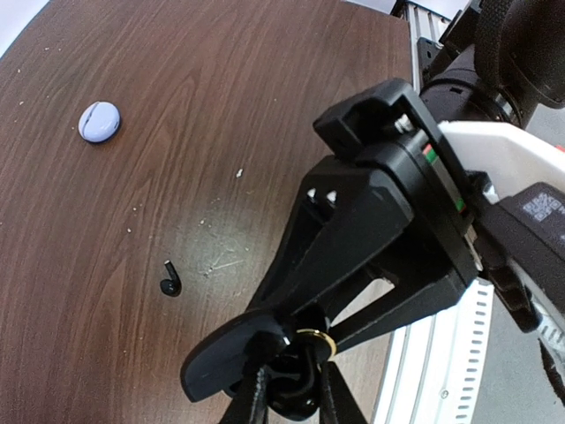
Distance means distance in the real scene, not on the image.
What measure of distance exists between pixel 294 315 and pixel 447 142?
0.078 metres

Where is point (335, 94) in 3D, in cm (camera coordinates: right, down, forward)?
(5.5, -15.3, 33.5)

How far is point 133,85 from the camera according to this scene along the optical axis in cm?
30.9

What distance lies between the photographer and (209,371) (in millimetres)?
90

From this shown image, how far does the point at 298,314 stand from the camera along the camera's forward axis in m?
0.105

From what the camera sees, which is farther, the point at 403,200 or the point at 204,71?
the point at 204,71

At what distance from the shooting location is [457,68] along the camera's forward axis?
127 millimetres

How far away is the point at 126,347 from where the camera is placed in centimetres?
23.3

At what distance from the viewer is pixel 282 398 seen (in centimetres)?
7.9

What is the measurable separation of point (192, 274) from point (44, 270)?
0.563 ft

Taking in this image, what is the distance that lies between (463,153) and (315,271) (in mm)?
65

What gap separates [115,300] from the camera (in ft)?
0.799

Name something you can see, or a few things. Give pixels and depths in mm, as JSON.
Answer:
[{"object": "closed lavender case", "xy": [99, 121], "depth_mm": 269}, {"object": "wood table", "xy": [221, 79], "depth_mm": 322}]

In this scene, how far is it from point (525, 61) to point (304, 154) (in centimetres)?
23.8

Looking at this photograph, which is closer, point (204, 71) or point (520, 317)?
point (520, 317)

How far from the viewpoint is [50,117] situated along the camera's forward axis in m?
0.285

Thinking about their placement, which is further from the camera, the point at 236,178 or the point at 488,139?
the point at 236,178

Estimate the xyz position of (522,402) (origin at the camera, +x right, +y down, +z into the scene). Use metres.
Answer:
(0.303, 0.236, 0.256)
